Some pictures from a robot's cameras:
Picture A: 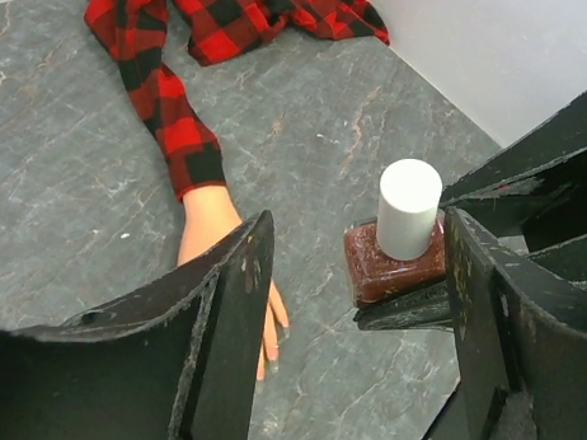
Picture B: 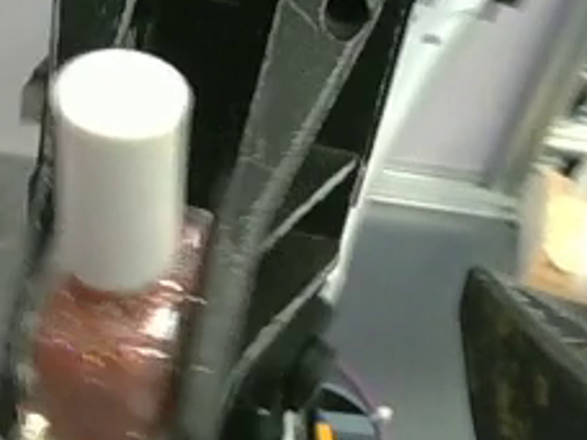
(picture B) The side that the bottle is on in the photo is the left.
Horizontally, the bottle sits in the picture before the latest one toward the right.
